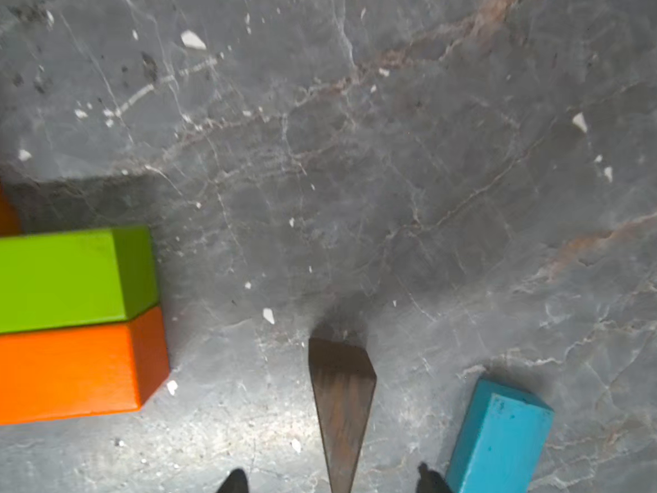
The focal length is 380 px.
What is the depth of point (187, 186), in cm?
15.2
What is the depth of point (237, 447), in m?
0.167
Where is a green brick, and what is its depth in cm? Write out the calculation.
Location: (23, 283)
Endpoints: (36, 235), (45, 328)
Size in pixels = √((45 - 36)² + (328 - 235)²) = 93 px
True size ≈ 2.9 cm
Distance = focal length × true size / size in pixels = 380 × 2.9 / 93 = 11.8 cm
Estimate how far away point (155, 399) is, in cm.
16.1
